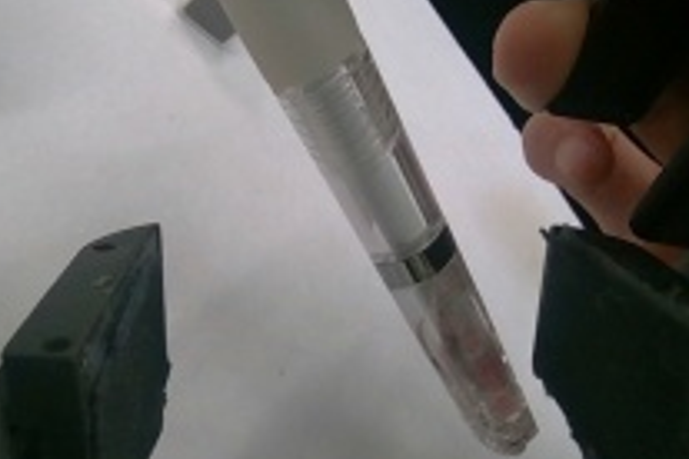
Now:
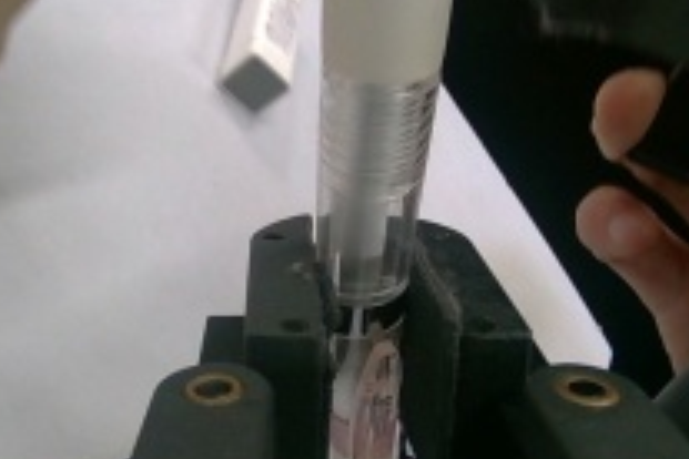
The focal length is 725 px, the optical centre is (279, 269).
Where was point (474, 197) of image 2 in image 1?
[476, 135]
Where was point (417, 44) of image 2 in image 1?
moved
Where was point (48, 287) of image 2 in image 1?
out of view
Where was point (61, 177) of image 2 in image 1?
out of view
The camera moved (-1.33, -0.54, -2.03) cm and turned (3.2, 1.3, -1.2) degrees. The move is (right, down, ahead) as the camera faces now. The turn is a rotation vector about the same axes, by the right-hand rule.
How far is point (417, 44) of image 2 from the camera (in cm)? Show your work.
Match in image 1: it moved, so can't triangulate
Estimated depth: about 7.6 cm
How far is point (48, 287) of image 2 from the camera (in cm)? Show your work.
Match in image 1: out of view, so can't triangulate
Estimated depth: about 15.7 cm
